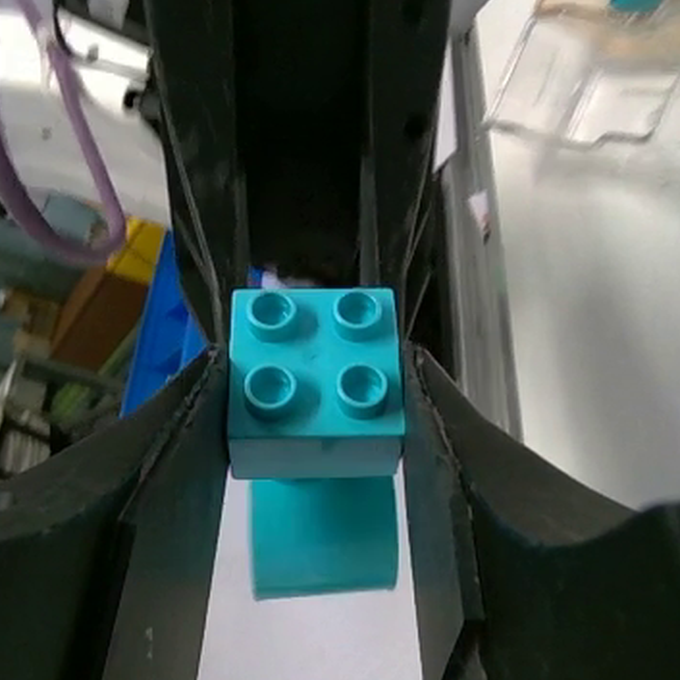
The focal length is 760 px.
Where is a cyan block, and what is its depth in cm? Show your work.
Pixel: (316, 392)
Edges: (315, 289), (315, 476)
Size in the image = 476 - 289 = 187 px
Actual size ≈ 3.4 cm
Distance from the camera = focal length * actual size / size in the image = 760 * 3.4 / 187 = 13.8 cm
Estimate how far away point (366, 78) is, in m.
0.22
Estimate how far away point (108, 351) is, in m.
4.97
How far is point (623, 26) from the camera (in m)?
0.45
